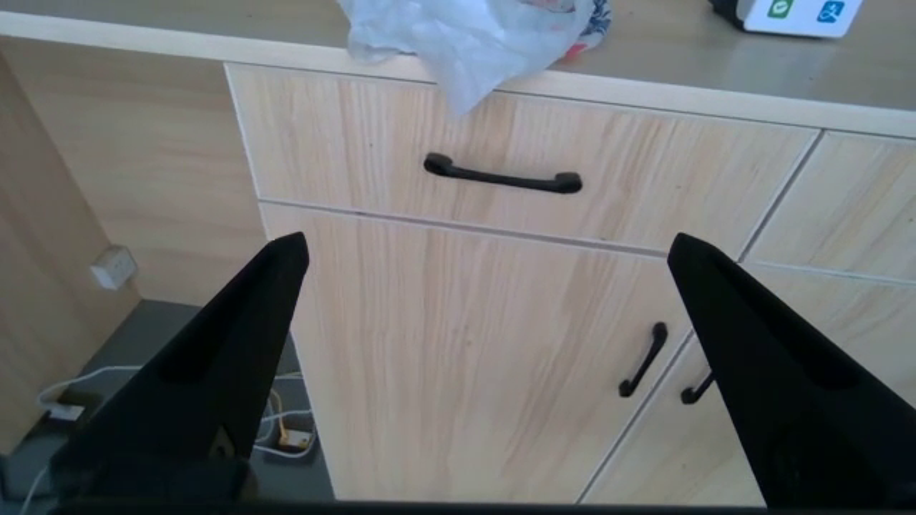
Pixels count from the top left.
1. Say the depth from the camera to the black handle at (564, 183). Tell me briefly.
About 37.2 cm from the camera.
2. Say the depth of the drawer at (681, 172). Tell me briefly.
About 36.7 cm from the camera.
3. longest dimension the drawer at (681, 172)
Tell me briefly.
About 43.1 cm.
